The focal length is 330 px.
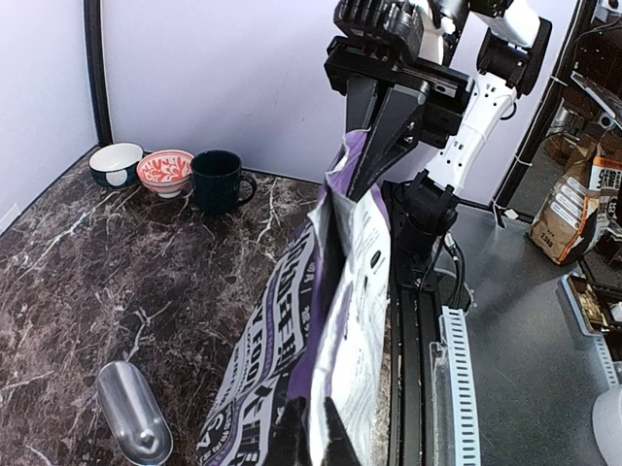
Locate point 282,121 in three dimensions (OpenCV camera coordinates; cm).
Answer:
(-4.4, -24.3, 69.2)

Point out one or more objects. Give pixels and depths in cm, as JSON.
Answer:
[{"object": "dark mug", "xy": [218, 181], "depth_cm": 52.6}]

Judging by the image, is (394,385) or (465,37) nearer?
(394,385)

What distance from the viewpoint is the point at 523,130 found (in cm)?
60.2

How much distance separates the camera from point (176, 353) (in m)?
0.379

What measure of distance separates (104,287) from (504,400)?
1.976 feet

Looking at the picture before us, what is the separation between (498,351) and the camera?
43.6cm

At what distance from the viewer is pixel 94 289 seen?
0.420 m

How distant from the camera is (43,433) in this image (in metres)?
0.258

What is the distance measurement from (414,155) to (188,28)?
0.558 meters

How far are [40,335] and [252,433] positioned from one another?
0.397 metres

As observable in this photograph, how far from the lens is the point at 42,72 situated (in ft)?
1.574

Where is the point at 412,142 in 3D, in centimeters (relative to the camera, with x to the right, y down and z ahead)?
(7.6, -6.4, 21.7)

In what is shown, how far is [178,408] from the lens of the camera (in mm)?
328

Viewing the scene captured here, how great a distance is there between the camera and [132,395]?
282 millimetres

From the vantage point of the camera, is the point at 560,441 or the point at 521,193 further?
the point at 521,193

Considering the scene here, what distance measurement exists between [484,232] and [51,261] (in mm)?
839

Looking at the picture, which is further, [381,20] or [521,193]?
[521,193]
